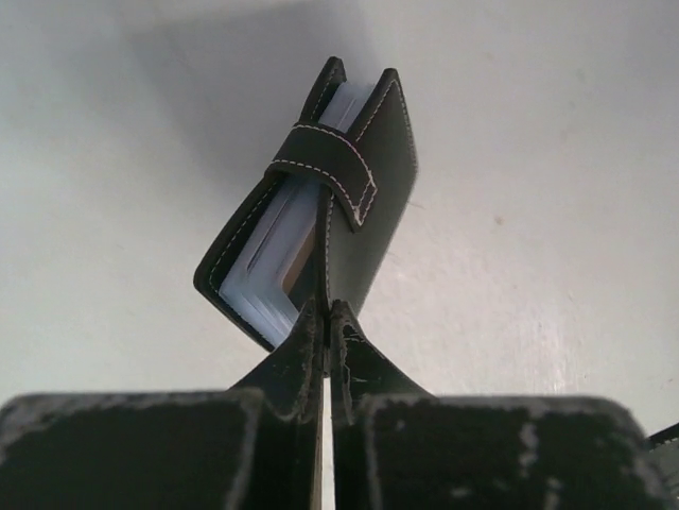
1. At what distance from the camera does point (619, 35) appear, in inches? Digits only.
9.3
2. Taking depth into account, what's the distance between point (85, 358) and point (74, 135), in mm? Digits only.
107
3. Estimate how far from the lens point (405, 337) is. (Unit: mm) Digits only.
271
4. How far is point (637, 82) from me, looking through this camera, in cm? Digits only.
25.1
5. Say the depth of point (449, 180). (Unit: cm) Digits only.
24.0
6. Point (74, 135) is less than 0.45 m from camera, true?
Yes
